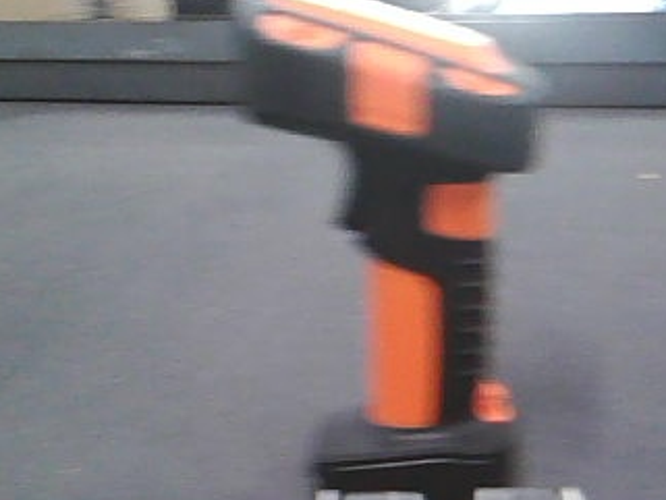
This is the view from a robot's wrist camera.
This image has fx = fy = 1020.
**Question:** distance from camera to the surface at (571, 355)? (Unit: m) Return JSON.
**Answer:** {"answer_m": 0.479}

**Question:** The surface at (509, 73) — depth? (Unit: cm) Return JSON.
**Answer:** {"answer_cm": 33.2}

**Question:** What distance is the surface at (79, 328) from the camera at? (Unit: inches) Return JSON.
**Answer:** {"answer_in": 21.7}

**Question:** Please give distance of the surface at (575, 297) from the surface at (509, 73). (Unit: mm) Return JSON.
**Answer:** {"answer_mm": 237}

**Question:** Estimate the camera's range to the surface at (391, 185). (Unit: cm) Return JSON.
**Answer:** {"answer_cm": 34.2}

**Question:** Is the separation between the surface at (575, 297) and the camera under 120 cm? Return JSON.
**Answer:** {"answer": true}

